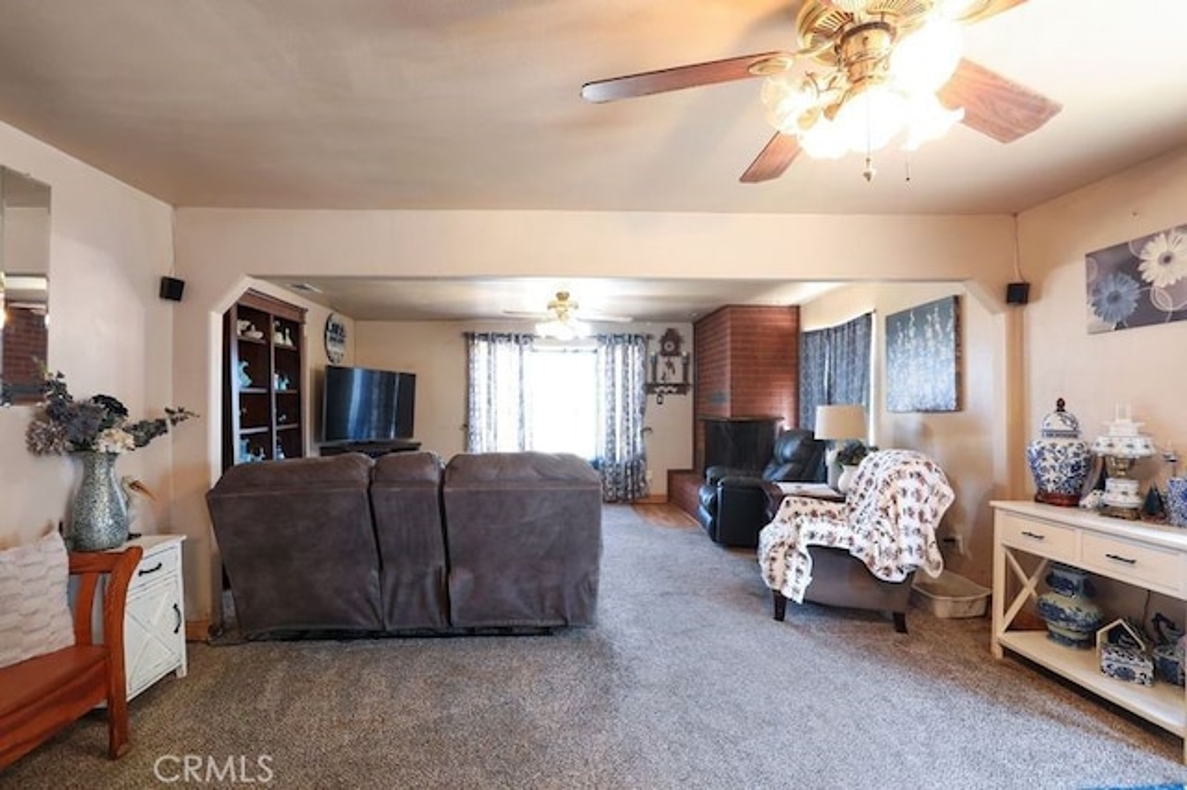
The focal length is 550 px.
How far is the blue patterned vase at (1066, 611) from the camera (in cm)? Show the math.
Endpoints: (1071, 567), (1071, 647)
Physical size ≈ 35.8 cm
Size in the image = 647 - 567 = 80 px
Depth = focal length · physical size / size in the image = 550 · 35.8 / 80 = 246.1 cm
